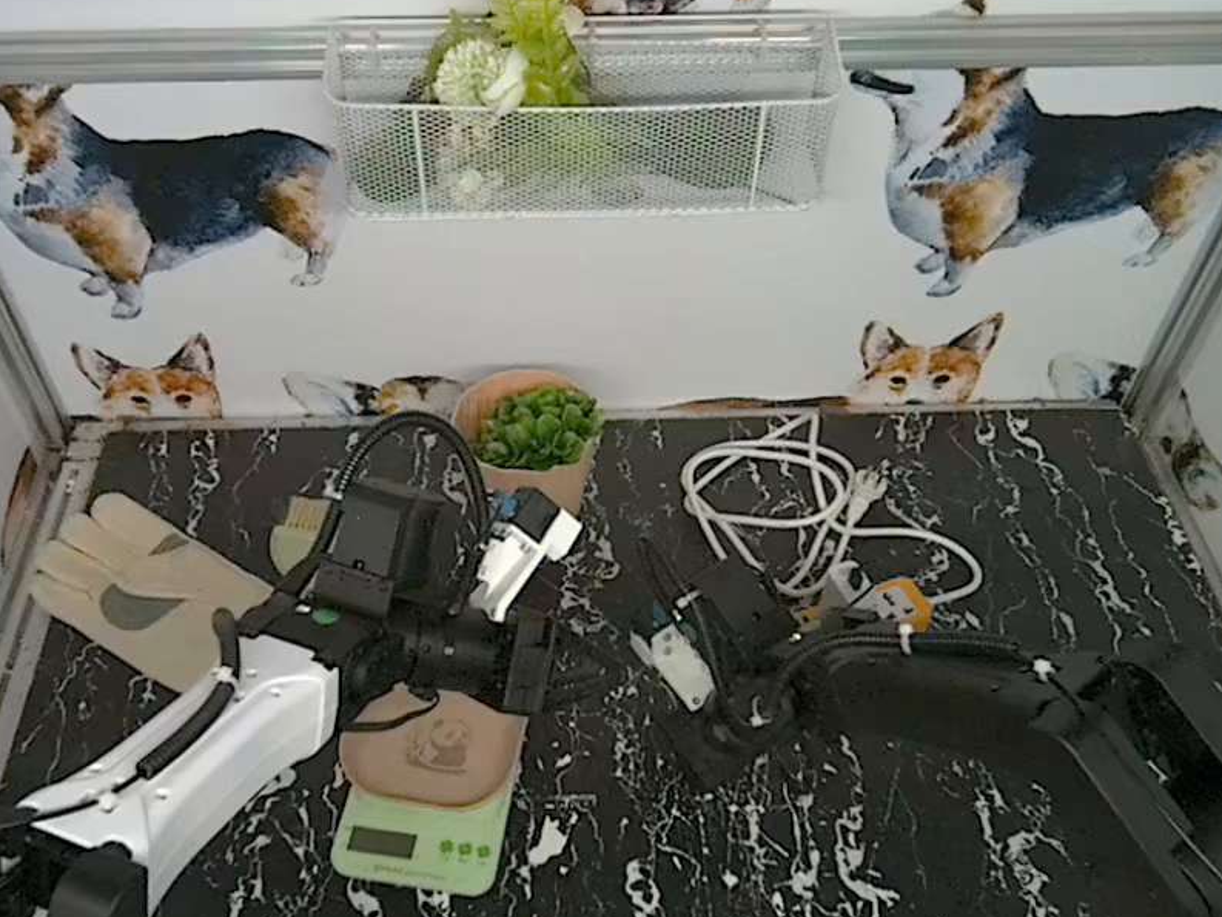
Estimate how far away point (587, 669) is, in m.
0.826
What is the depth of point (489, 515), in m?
0.774
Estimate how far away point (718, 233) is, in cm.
111.5
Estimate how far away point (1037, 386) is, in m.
1.276
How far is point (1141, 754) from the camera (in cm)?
57.6
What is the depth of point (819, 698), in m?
0.707
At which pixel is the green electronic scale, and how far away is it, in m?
(378, 840), 0.914 m
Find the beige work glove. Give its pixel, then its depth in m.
(127, 580), 1.090 m
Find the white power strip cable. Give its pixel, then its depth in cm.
(785, 501), 117.3 cm
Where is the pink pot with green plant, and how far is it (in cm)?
(529, 427), 104.4 cm
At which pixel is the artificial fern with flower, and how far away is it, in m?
(521, 53), 0.833 m
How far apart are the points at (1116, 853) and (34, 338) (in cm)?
108.3
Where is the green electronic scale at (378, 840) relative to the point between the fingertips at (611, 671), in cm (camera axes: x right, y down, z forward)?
-18.0, 14.8, 9.9
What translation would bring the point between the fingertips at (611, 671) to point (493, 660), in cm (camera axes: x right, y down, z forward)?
-7.9, -1.5, -6.3
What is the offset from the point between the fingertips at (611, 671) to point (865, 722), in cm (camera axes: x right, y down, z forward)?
14.3, 1.2, -13.6
